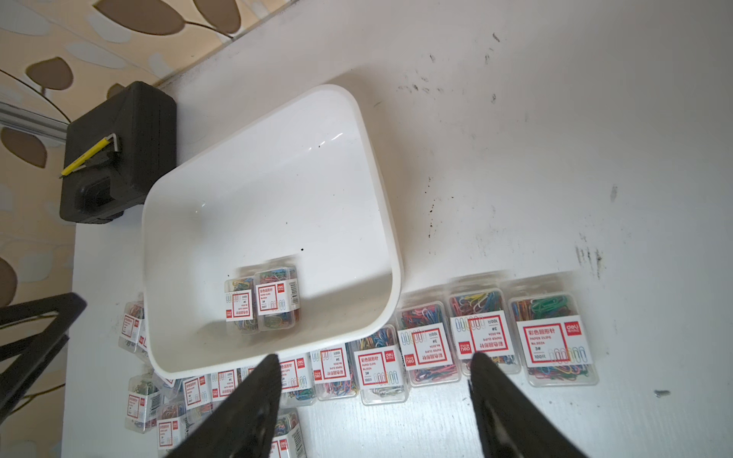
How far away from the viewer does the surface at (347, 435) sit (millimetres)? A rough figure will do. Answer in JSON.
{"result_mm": 290}
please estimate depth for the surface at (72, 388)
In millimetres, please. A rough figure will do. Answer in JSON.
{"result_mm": 491}
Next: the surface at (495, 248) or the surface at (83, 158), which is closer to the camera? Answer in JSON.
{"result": "surface at (495, 248)"}
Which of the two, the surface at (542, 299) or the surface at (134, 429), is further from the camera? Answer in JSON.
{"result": "surface at (134, 429)"}
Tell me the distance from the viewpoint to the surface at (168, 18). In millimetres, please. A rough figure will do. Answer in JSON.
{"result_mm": 432}
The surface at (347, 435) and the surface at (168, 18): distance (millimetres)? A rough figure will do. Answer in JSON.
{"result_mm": 648}
